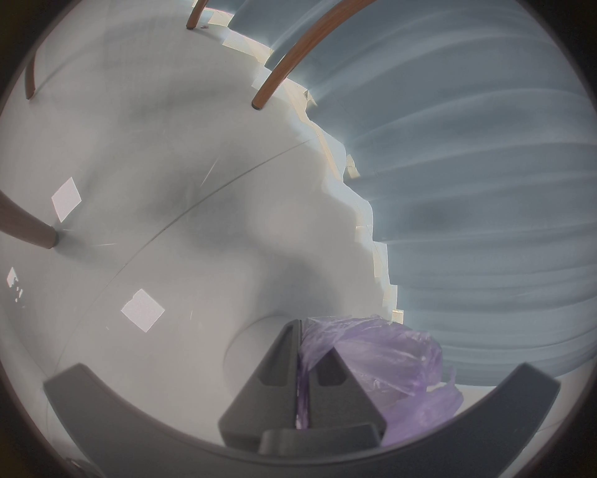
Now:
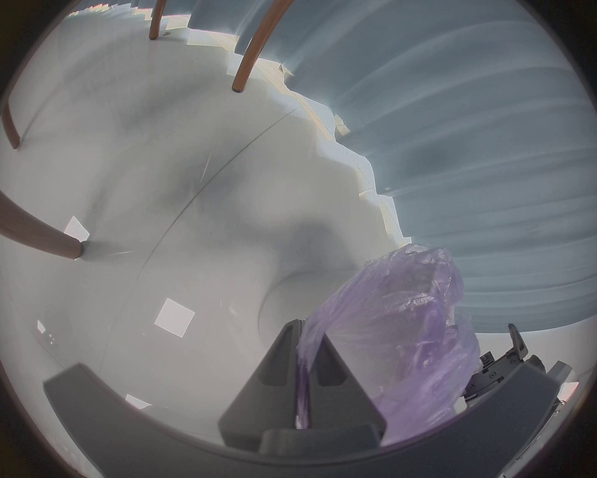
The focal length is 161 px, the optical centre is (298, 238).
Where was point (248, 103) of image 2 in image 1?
[264, 123]
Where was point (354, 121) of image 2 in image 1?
[367, 167]
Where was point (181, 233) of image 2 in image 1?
[160, 251]
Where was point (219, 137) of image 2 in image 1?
[224, 153]
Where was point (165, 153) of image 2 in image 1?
[164, 158]
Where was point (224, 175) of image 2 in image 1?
[221, 196]
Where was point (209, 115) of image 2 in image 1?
[220, 126]
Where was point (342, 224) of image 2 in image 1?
[332, 267]
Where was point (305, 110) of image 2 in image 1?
[319, 142]
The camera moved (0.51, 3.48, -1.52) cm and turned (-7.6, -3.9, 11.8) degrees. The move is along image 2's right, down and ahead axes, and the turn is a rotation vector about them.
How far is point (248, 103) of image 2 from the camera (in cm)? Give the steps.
In image 1: (264, 123)
Lens distortion: too large to triangulate
Depth by eye ≈ 28.5 cm
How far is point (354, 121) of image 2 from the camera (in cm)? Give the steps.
In image 1: (367, 167)
Lens distortion: too large to triangulate
Depth by eye ≈ 32.8 cm
